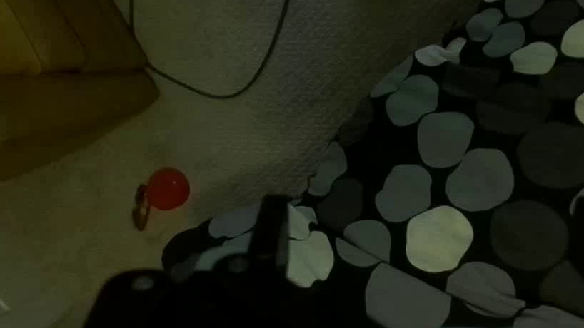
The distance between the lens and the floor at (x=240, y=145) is 1.41 metres.
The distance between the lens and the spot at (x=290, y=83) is 1.34 metres.
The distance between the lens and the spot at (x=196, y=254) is 0.86 metres.
